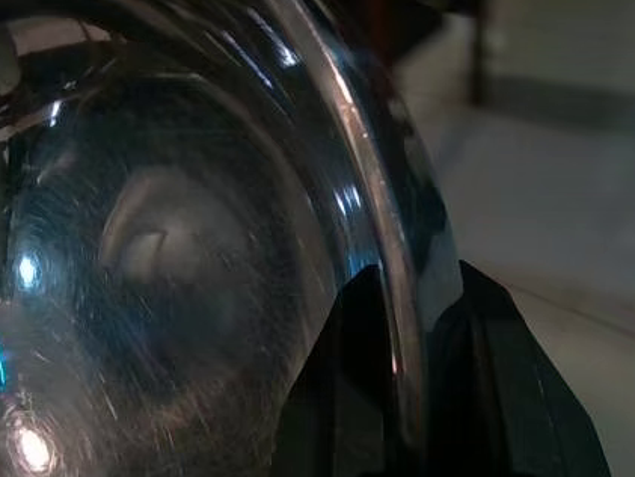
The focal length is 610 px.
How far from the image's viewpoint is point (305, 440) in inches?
2.60

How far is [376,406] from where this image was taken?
68 millimetres

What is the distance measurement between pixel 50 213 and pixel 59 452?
5.3 centimetres

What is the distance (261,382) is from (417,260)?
0.059m

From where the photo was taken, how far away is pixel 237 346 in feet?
0.400

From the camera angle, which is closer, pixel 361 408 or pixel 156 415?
pixel 361 408

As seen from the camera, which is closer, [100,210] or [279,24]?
[279,24]

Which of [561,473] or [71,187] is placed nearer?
[561,473]

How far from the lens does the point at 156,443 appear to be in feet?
0.425

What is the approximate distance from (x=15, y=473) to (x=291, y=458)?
10.5cm

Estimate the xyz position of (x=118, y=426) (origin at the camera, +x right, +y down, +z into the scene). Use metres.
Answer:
(-0.043, 0.040, 0.133)

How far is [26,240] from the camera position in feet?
0.462

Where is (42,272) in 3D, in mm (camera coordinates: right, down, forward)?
(-62, 8, 140)

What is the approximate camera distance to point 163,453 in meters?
0.129

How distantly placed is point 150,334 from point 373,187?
0.078 metres

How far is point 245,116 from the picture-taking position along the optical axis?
113 mm

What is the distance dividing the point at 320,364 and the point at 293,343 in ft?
0.140

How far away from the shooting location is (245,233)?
11.9 centimetres

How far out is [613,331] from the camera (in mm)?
1018

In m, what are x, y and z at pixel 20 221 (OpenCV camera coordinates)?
(-0.068, -0.004, 0.141)
